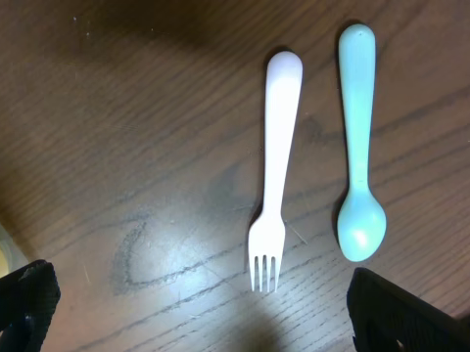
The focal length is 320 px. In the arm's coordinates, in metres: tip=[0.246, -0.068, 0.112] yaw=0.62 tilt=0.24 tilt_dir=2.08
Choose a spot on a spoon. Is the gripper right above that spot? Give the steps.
Spoon: at (362, 215)
Spot straight below the gripper: (194, 191)
Gap right in the image ≈ 0.113 m
Gap up in the image ≈ -0.014 m
Image right, in the arm's axes = (cos(yaw), sin(yaw)) = (cos(0.62), sin(0.62)) = (0.814, 0.581)
Image up, in the arm's axes = (-sin(yaw), cos(yaw)) = (-0.581, 0.814)
Move = gap right * image right + gap up * image up = 0.113 * (0.814, 0.581) + (-0.014) * (-0.581, 0.814) = (0.100, 0.054) m
Target = tip + move = (0.246, -0.068) + (0.100, 0.054) = (0.346, -0.014) m
Distance to move = sqrt(0.100^2 + 0.054^2) = 0.114 m
Lined up (within 0.02 m)? 0.114 >= 0.02, so no
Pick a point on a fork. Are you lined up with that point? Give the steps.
Fork: at (284, 73)
Spot straight below the gripper: (194, 191)
Gap right in the image ≈ 0.055 m
Gap up in the image ≈ 0.077 m
Image right, in the arm's axes = (cos(yaw), sin(yaw)) = (cos(0.62), sin(0.62)) = (0.814, 0.581)
Image up, in the arm's axes = (-sin(yaw), cos(yaw)) = (-0.581, 0.814)
Move = gap right * image right + gap up * image up = 0.055 * (0.814, 0.581) + 0.077 * (-0.581, 0.814) = (0.000, 0.095) m
Target = tip + move = (0.246, -0.068) + (0.000, 0.095) = (0.246, 0.027) m
Distance to move = sqrt(0.000^2 + 0.095^2) = 0.095 m
Lined up (within 0.02 m)? 0.095 >= 0.02, so no
